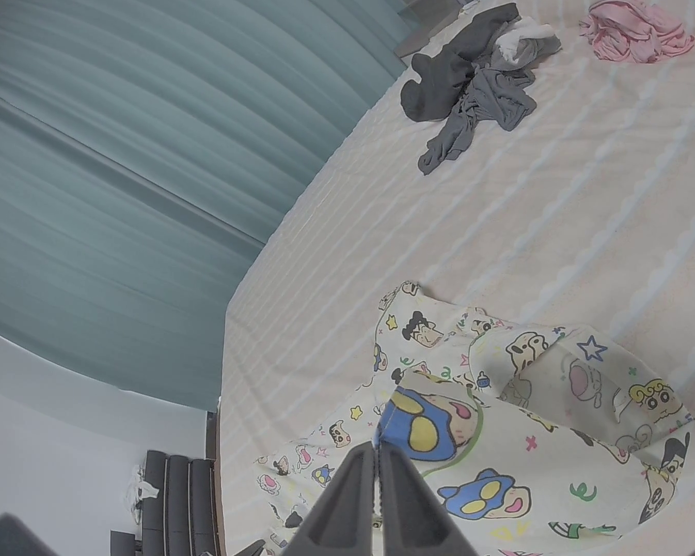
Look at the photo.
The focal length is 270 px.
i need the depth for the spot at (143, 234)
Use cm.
129.0
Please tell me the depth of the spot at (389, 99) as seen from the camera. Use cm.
93.6
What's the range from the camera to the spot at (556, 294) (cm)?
23.6
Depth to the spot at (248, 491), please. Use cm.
51.4
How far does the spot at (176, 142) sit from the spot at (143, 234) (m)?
0.527
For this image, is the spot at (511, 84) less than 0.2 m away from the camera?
No
